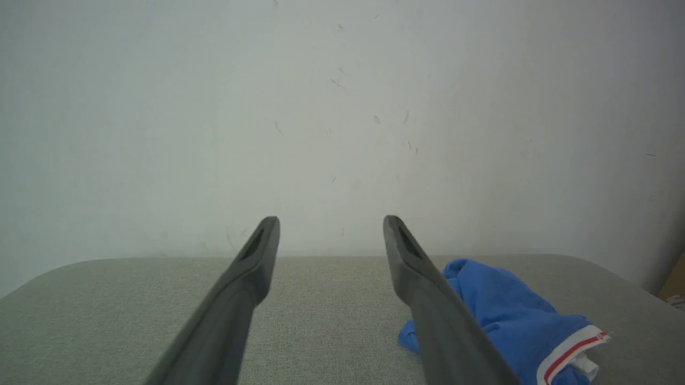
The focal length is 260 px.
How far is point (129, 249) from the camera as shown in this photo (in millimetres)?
589

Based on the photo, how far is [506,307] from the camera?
289 mm

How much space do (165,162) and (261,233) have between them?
560mm

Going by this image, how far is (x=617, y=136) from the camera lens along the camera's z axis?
0.631m

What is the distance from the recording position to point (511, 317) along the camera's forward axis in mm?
277

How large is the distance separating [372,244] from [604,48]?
2.281 feet

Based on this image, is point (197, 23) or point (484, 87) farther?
point (484, 87)

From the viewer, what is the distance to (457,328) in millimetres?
61

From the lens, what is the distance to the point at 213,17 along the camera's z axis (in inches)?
18.73

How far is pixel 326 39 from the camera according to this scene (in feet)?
1.661

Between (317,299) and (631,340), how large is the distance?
419mm

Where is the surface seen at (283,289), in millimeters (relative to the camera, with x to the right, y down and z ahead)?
(-85, 152, 389)

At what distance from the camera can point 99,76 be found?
0.481m

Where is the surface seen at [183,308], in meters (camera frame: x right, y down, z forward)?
(-0.203, 0.158, 0.337)

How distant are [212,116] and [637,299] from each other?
0.841 meters

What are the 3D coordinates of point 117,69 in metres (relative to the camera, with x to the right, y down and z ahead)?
(-0.421, -0.219, 0.482)

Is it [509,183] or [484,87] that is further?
[509,183]

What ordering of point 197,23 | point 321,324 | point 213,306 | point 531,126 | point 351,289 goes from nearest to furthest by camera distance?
point 213,306 → point 321,324 → point 351,289 → point 197,23 → point 531,126

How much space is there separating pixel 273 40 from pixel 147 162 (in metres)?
0.353

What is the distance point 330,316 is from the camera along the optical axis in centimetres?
33.7

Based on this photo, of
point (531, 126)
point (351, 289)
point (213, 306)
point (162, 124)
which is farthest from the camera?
point (531, 126)

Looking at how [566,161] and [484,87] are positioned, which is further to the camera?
[566,161]

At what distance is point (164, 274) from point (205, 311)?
0.447 metres
